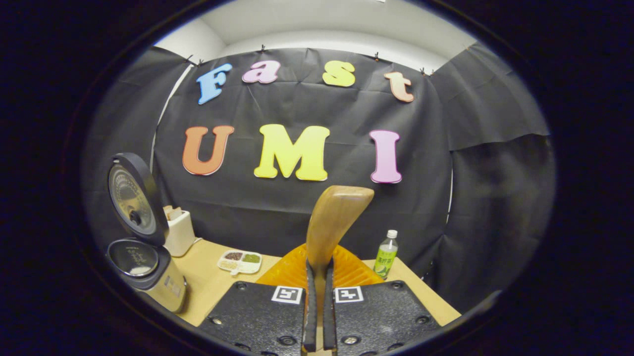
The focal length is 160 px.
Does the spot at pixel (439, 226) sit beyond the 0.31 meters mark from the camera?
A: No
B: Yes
B: Yes
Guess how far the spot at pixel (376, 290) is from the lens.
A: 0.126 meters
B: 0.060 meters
B: 0.060 meters
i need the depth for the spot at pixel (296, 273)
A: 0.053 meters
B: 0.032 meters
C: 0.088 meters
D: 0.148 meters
C: 0.088 meters
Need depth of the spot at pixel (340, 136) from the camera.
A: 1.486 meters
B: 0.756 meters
B: 0.756 meters
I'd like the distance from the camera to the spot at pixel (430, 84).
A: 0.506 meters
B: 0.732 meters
B: 0.732 meters
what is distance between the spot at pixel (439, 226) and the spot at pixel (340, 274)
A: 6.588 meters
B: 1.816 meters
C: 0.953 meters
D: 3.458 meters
C: 0.953 meters
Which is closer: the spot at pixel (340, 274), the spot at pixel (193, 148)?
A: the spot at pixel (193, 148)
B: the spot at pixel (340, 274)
B: the spot at pixel (340, 274)
